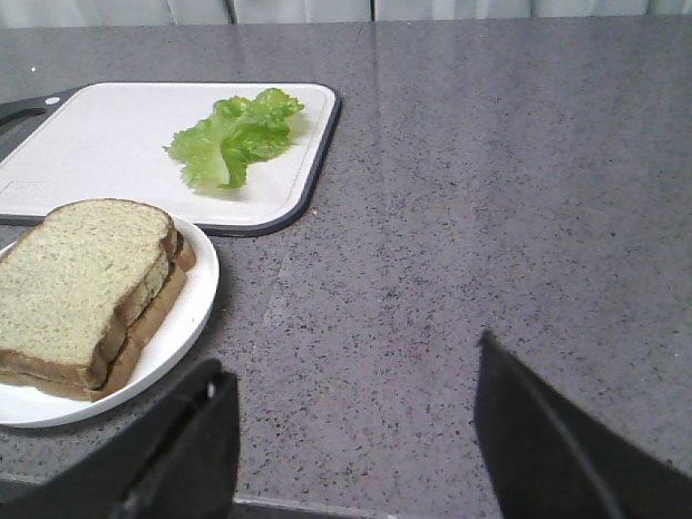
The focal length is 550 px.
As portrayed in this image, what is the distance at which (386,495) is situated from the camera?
28.0cm

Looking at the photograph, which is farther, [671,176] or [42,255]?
[671,176]

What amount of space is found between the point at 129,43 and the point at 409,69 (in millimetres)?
389

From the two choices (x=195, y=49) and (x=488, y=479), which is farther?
(x=195, y=49)

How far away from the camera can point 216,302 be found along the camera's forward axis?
38.2cm

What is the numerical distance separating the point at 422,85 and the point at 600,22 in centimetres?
25.8

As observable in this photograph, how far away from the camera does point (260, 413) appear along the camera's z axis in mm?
318

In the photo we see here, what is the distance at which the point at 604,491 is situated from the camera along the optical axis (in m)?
0.066

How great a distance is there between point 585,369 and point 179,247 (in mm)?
276

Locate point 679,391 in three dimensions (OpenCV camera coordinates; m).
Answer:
(0.183, 0.072, 0.308)

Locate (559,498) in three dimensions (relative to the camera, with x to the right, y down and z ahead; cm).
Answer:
(2.9, 3.2, 7.6)

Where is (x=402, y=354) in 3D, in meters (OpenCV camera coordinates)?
(0.035, 0.058, 0.339)

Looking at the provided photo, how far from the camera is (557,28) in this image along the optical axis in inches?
26.22

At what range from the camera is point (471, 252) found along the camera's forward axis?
0.398 meters

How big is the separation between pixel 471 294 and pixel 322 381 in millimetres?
117

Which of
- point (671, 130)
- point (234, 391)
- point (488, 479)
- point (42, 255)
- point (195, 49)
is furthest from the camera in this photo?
point (195, 49)

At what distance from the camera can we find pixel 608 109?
522 mm

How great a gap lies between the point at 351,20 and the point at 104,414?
60.4 cm

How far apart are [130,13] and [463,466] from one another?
0.761 meters

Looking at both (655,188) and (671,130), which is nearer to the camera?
(655,188)

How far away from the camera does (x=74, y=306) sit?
33.4 cm

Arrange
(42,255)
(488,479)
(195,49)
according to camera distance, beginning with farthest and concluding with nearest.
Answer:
1. (195,49)
2. (42,255)
3. (488,479)

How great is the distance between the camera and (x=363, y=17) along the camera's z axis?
0.734 meters
